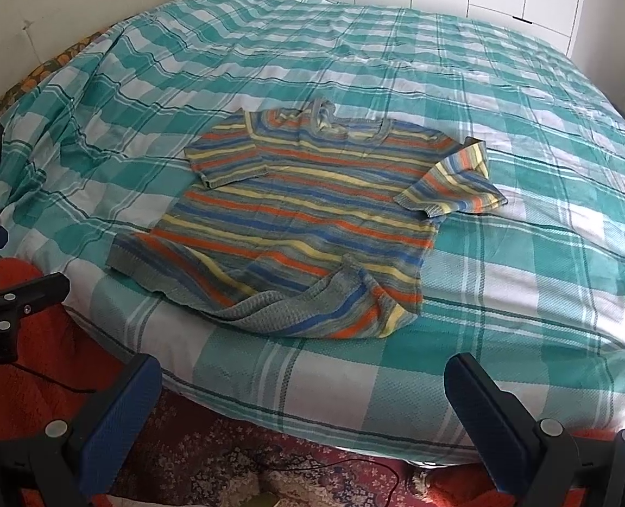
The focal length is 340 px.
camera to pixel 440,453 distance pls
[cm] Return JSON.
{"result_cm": 26.9}
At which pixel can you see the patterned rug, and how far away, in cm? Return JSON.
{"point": [285, 493], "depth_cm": 59.8}
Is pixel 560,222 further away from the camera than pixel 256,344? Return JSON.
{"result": true}
